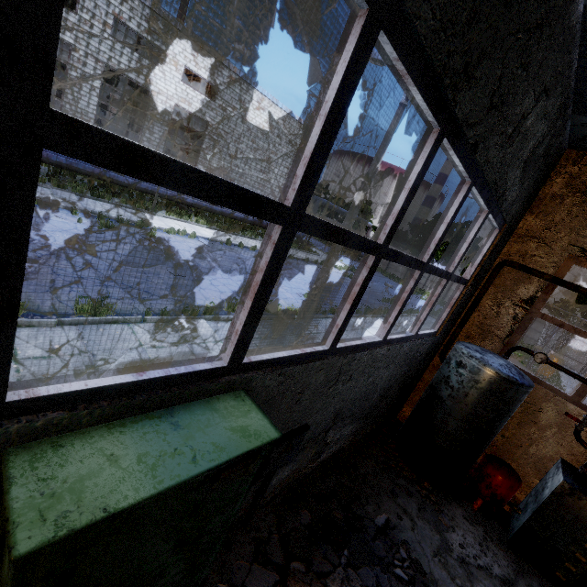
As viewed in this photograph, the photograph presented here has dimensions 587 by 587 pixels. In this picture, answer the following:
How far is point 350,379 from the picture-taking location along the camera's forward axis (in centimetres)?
390

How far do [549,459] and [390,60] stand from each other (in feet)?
24.5

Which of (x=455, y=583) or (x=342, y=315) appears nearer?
(x=342, y=315)

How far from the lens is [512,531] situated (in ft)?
17.5

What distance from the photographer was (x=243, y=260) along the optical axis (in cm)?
1634

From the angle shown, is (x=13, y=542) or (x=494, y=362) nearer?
(x=13, y=542)

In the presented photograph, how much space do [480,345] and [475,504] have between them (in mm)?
3137

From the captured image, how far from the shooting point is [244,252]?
18250 millimetres

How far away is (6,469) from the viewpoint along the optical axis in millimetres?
1230

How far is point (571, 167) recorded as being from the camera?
569 cm

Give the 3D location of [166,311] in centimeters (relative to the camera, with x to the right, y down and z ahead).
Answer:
(-333, 47, 769)

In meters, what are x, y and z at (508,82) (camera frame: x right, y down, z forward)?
(2.04, -2.01, 2.79)

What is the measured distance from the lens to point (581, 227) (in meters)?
5.56

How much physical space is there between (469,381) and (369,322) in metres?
9.84

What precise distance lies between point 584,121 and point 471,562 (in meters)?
7.32

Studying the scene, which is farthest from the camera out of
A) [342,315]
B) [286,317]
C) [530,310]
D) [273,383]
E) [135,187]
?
[135,187]

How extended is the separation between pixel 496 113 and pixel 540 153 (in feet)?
8.57

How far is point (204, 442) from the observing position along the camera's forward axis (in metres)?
1.73

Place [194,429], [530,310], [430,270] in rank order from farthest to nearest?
[530,310]
[430,270]
[194,429]

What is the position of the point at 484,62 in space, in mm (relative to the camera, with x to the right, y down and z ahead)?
(1537, -1854, 2359)

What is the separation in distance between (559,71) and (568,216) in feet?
10.7

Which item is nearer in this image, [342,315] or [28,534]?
[28,534]

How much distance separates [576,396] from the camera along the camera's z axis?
18.1ft
